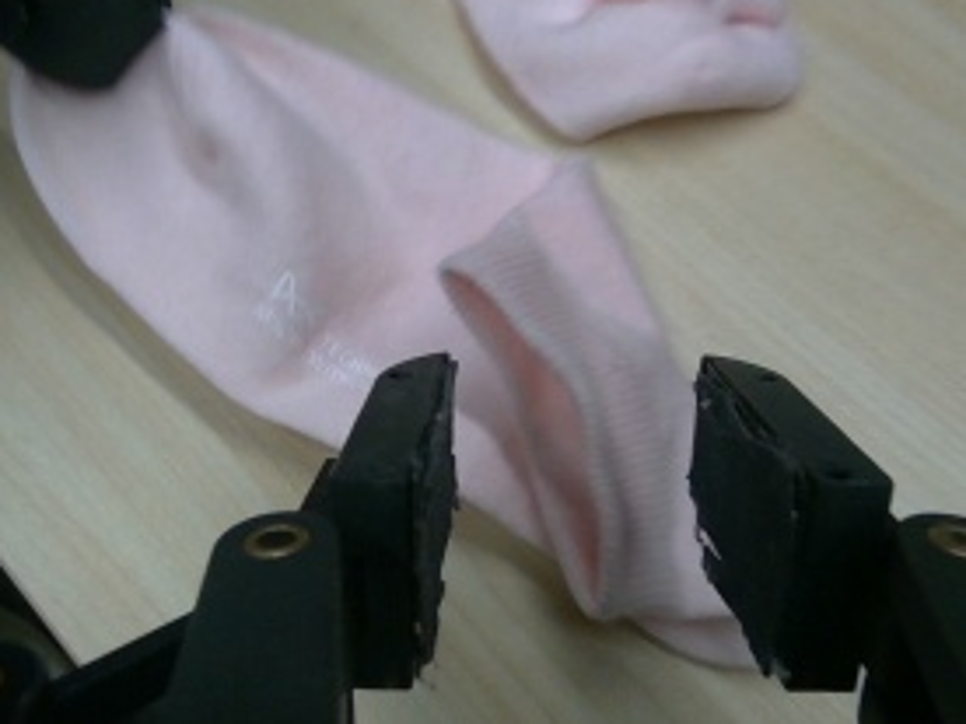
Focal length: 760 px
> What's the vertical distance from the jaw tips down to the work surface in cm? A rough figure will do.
roughly 4 centimetres
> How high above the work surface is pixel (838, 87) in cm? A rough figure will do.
roughly 0 centimetres
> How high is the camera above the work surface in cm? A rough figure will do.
roughly 14 centimetres
